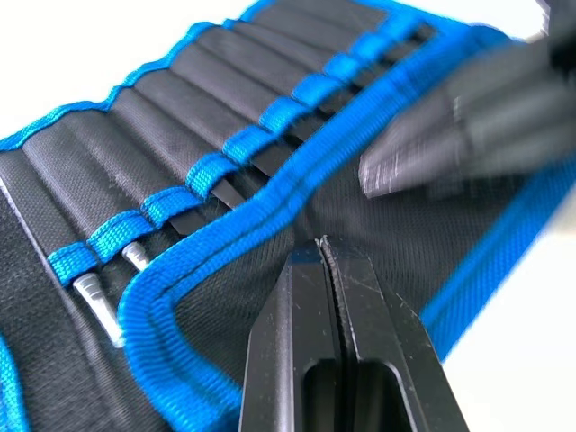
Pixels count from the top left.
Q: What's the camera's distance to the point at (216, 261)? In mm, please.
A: 92
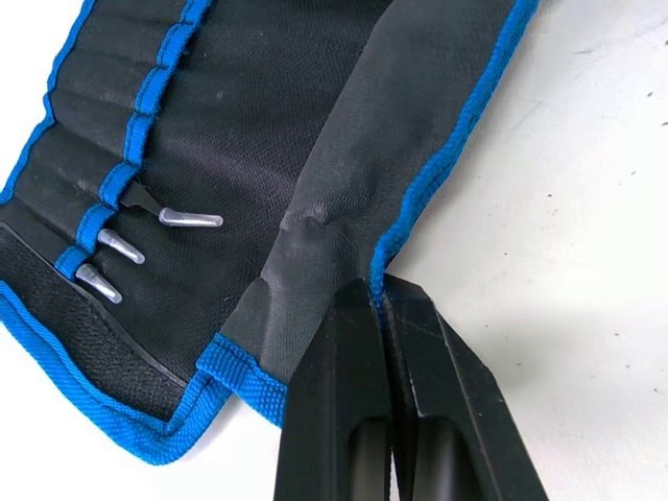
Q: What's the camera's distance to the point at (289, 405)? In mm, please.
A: 63
